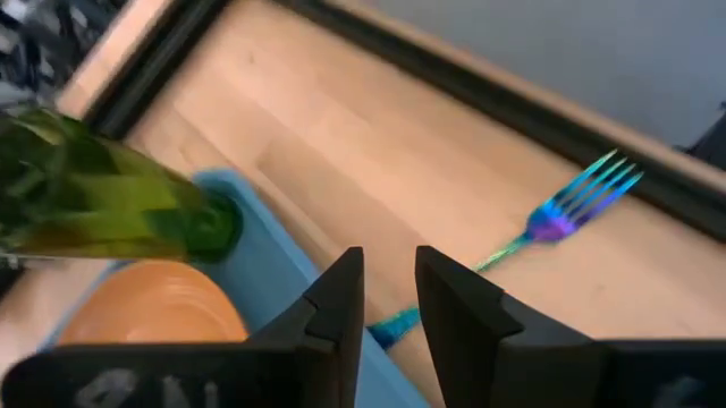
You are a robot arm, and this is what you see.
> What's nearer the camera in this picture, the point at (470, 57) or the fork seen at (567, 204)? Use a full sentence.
In the comparison between the point at (470, 57) and the fork seen at (567, 204), the closer to the camera is the fork seen at (567, 204).
